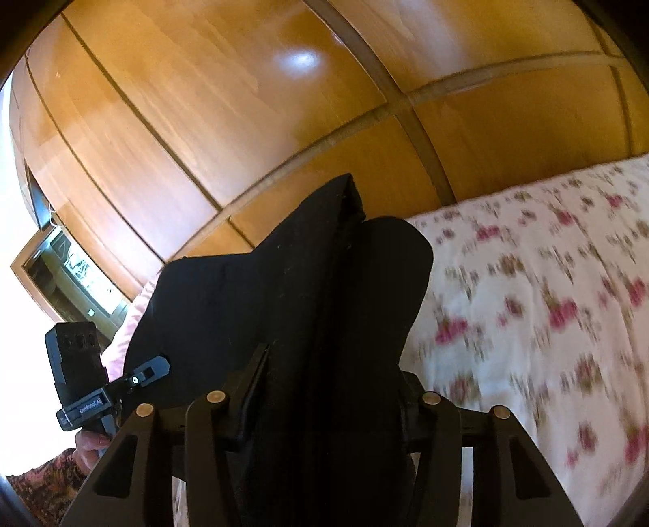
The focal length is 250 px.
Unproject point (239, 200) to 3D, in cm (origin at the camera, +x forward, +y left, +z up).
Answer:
(44.7, 15.9, 15.5)

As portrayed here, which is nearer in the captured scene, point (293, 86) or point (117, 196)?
point (293, 86)

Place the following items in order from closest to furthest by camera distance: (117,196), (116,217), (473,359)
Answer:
(473,359)
(117,196)
(116,217)

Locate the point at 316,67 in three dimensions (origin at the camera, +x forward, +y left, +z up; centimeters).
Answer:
(24.0, 0.7, 28.1)

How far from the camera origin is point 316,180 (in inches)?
14.76

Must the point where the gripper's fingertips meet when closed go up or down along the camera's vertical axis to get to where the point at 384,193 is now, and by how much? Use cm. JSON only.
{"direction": "up", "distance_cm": 17.0}

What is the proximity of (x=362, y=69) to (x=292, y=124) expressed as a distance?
0.432 ft

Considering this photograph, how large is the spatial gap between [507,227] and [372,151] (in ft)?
0.680

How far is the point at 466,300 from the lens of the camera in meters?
0.188

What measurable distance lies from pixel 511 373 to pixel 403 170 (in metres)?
0.295

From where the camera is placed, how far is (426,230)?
285mm

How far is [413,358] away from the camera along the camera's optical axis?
0.185 m

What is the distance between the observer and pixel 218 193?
1.462ft

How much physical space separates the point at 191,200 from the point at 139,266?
22.59 inches

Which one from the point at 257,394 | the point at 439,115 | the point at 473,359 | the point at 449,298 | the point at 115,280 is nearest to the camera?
the point at 257,394

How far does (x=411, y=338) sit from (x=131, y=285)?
1.330 metres

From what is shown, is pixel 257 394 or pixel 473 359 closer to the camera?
pixel 257 394

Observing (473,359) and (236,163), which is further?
(236,163)

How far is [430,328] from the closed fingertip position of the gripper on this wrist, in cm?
11.1

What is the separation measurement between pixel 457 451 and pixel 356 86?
0.359m

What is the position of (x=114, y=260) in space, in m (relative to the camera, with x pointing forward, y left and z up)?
(0.861, 0.962, 0.097)

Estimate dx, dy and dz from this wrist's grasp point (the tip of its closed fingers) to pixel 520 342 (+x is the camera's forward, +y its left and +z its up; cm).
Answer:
(0.5, -14.2, -0.8)

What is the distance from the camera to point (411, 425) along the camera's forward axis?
64 millimetres

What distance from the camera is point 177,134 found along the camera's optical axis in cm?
35.5

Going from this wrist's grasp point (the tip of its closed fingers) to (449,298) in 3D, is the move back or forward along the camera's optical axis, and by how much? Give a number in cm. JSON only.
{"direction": "forward", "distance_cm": 7.3}

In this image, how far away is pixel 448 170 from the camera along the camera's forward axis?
29.4cm

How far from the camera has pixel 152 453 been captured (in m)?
0.045
